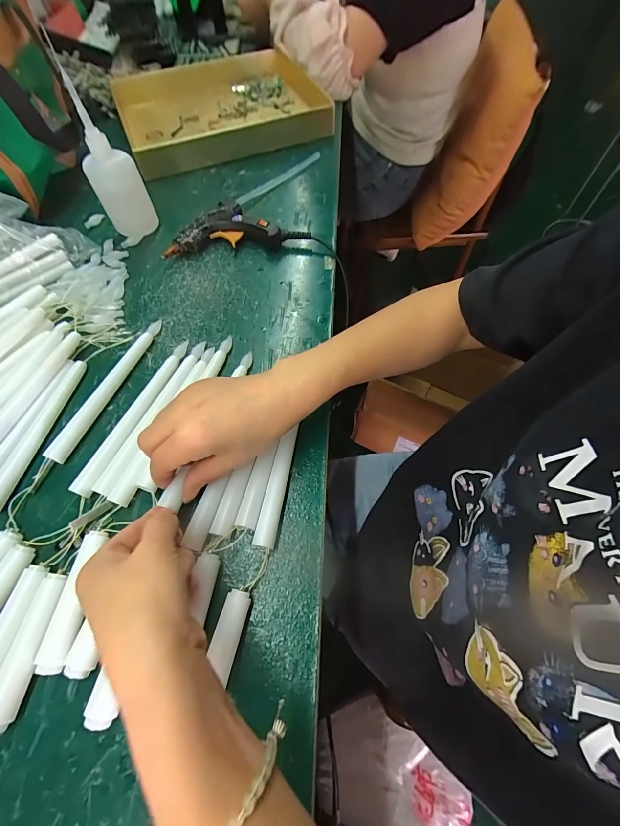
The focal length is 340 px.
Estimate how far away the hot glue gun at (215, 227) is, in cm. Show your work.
Opposite edges: (164, 252), (282, 243)
Actual span ≈ 15.1 cm
Apparent span = √((282 − 164)² + (252 − 243)²) = 118 px
Distance = focal length × actual span / apparent span = 340 × 15.1 / 118 = 43.5 cm
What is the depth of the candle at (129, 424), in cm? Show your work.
Opposite edges: (188, 342), (77, 494)
Actual span ≈ 17.3 cm
Apparent span = √((188 − 77)² + (494 − 342)²) = 188 px
Distance = focal length × actual span / apparent span = 340 × 17.3 / 188 = 31.3 cm
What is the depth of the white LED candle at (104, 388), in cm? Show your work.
Opposite edges: (155, 321), (51, 461)
Actual span ≈ 16.8 cm
Apparent span = √((155 − 51)² + (461 − 321)²) = 174 px
Distance = focal length × actual span / apparent span = 340 × 16.8 / 174 = 32.8 cm
